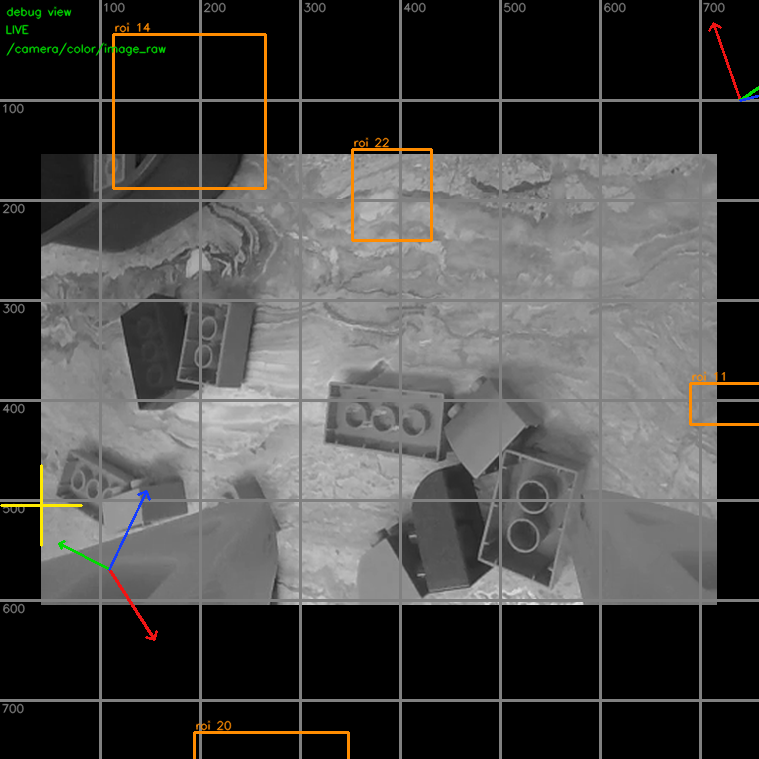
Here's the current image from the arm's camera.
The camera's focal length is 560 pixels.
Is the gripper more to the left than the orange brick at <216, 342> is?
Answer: No
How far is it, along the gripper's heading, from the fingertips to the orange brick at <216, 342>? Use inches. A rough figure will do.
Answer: 8
